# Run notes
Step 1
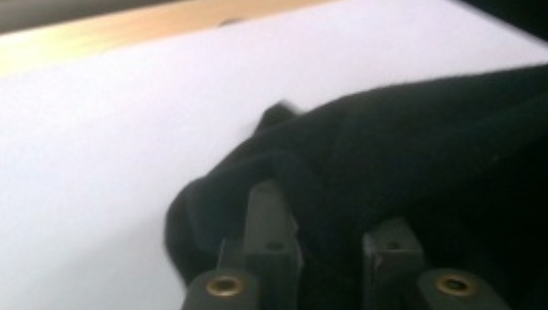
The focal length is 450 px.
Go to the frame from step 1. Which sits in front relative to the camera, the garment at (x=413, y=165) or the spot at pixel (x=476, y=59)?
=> The garment at (x=413, y=165).
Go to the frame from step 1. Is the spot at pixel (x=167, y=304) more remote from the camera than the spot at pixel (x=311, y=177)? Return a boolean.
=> True
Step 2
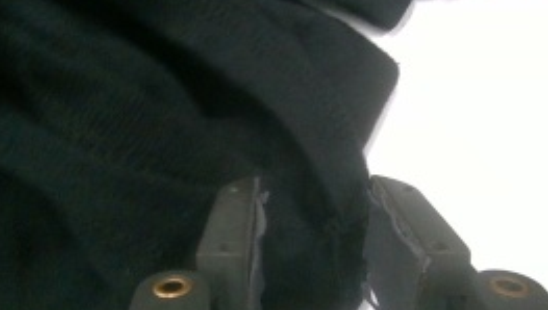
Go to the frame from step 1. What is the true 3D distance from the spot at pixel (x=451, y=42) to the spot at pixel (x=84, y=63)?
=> Approx. 341mm.
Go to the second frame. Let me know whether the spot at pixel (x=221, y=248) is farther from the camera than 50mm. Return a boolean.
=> True
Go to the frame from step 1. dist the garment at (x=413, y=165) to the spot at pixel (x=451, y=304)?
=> Approx. 40mm.
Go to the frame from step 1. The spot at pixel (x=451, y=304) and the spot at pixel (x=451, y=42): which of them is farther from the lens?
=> The spot at pixel (x=451, y=42).
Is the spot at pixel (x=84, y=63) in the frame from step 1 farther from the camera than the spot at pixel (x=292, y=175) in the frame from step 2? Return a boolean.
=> True
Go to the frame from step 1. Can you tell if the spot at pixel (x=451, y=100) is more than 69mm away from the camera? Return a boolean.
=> True
